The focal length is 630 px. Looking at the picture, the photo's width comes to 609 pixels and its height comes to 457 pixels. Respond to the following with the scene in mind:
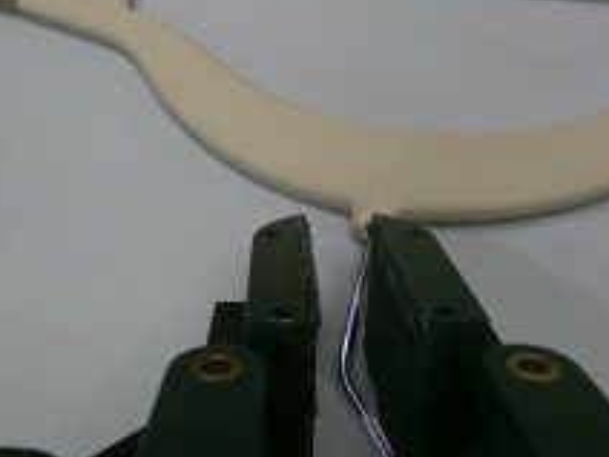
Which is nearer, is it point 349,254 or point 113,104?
point 349,254

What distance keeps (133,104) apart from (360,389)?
0.08 metres

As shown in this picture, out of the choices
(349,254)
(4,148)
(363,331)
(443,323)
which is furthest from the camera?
(4,148)

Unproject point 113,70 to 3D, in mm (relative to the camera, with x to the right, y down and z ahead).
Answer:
(-46, -38, 148)

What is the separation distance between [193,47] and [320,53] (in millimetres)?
30

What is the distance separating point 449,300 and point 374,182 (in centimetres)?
5.3

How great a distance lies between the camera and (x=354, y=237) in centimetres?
12.1

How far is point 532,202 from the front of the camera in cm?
11.8

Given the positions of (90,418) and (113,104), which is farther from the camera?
(113,104)

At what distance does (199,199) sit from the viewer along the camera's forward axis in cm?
12.9

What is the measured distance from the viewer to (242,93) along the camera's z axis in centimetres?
13.8

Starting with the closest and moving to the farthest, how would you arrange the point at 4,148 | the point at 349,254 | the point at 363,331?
1. the point at 363,331
2. the point at 349,254
3. the point at 4,148

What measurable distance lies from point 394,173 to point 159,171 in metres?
0.05

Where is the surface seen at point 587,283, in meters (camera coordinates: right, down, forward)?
(0.050, 0.010, 0.112)

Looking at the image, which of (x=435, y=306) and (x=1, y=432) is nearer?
(x=435, y=306)

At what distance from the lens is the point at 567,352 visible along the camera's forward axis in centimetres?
10.7

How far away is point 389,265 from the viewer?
3.29 inches

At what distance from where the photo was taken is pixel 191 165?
13.3cm

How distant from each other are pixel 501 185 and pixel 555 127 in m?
0.02

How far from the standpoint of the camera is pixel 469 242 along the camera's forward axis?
0.12 meters

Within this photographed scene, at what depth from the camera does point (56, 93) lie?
0.15m

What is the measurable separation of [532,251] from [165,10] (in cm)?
10.5

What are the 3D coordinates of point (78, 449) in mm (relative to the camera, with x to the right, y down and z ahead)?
(-38, 37, 103)
